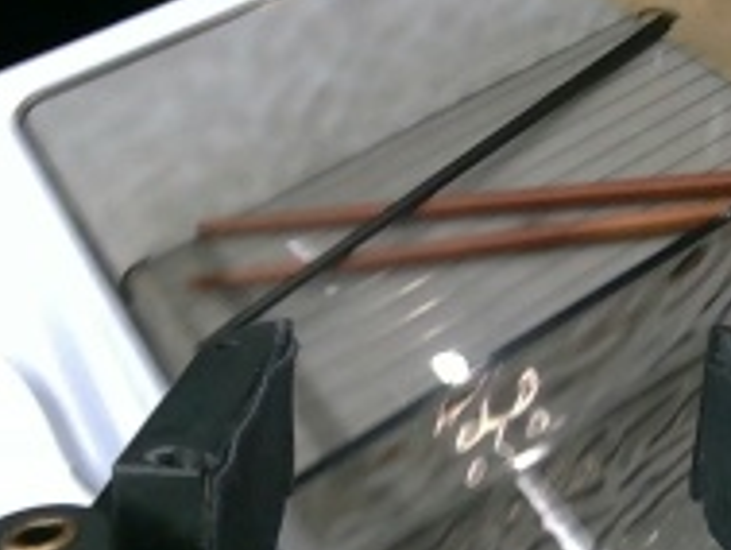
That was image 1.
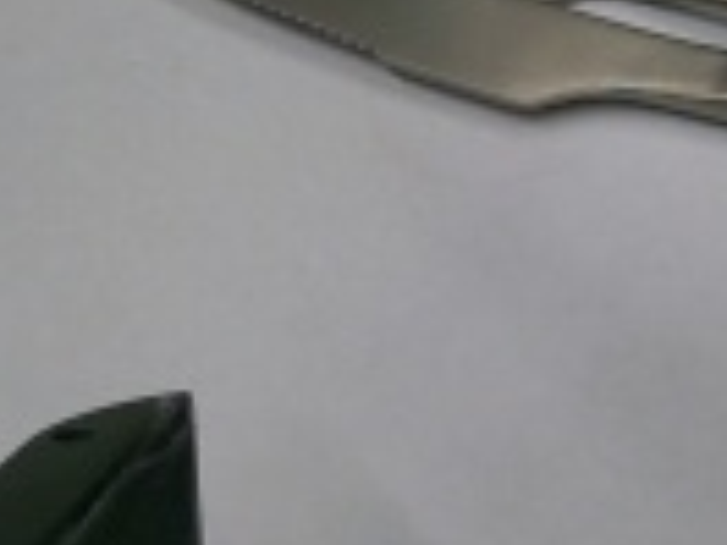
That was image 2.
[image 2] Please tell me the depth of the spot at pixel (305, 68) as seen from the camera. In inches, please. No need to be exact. 8 inches
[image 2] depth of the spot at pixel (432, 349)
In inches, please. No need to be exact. 6 inches
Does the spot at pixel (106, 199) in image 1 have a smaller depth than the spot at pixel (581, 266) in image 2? No
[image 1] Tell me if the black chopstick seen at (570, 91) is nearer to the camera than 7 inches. No
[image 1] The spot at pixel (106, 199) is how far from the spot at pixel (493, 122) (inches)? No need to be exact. 6 inches
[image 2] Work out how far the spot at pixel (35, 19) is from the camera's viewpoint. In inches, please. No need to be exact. 8 inches
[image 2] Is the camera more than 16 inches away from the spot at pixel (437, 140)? No
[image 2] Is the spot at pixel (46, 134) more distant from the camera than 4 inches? Yes
